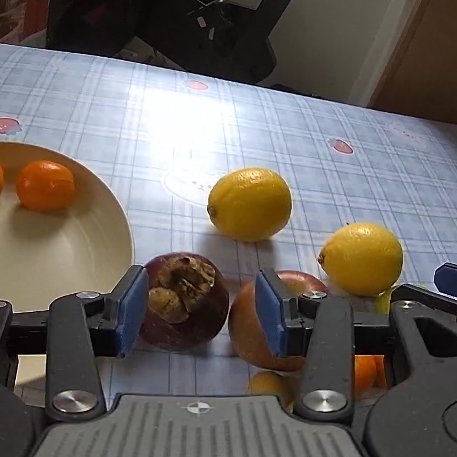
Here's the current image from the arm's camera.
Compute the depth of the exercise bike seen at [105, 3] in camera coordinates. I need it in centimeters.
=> Roughly 109.7 cm.
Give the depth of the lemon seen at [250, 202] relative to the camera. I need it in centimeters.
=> Roughly 29.1 cm.
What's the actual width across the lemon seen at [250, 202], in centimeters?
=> Roughly 6.1 cm.
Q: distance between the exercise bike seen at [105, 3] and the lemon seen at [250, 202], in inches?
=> Roughly 39.2 in.
